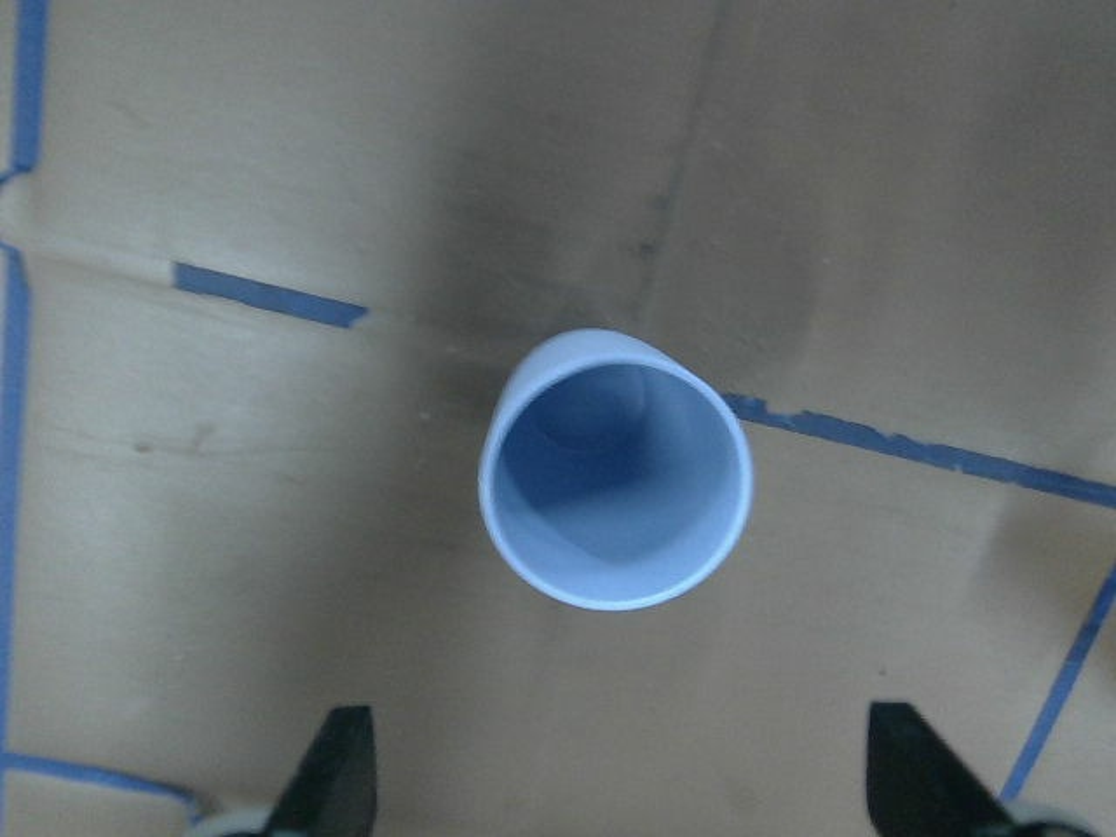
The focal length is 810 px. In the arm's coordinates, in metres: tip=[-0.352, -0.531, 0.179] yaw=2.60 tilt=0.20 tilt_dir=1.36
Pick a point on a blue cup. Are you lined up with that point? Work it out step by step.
Blue cup: pixel (618, 461)
Where the gripper would land: (563, 434)
Gap right in the image: about 0.022 m
Gap up in the image: about -0.009 m
Image right, in the arm's axes = (cos(yaw), sin(yaw)) = (cos(2.60), sin(2.60)) = (-0.857, 0.516)
Image up, in the arm's axes = (-sin(yaw), cos(yaw)) = (-0.516, -0.857)
Move = gap right * image right + gap up * image up = 0.022 * (-0.857, 0.516) + (-0.009) * (-0.516, -0.857) = (-0.014, 0.019) m
Goal = tip + move = (-0.352, -0.531) + (-0.014, 0.019) = (-0.366, -0.512) m
Distance to move = sqrt((-0.014)^2 + 0.019^2) = 0.024 m
Lined up (within 0.02 m)? 0.024 >= 0.02, so no
